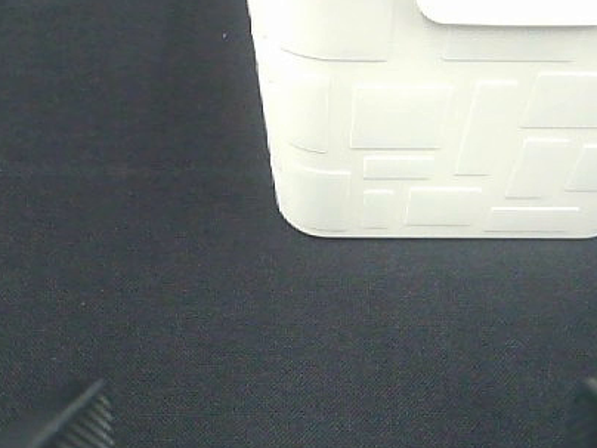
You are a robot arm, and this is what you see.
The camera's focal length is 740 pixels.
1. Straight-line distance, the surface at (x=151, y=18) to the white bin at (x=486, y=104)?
0.324 m
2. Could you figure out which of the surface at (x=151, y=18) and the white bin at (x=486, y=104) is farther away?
the surface at (x=151, y=18)
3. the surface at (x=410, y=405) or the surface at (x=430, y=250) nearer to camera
the surface at (x=410, y=405)
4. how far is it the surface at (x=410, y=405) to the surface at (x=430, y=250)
0.104 m
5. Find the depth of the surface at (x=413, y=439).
0.368 m
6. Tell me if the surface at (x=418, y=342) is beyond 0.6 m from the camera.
no
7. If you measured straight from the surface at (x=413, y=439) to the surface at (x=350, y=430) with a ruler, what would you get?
0.032 m
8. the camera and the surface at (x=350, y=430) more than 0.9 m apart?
no
